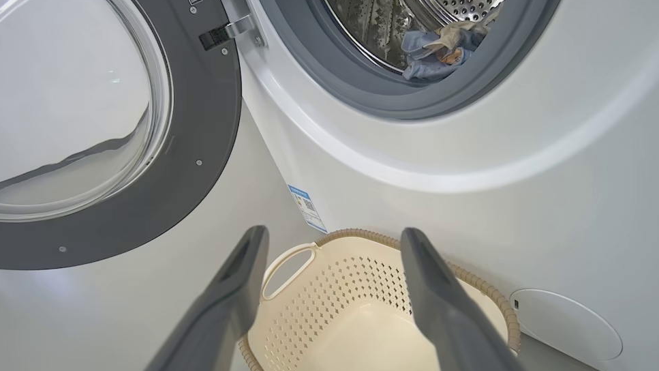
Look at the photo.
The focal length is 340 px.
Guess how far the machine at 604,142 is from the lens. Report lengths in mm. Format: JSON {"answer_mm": 198}
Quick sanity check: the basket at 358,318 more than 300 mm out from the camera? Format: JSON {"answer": true}
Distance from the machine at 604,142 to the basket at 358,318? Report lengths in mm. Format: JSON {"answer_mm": 393}
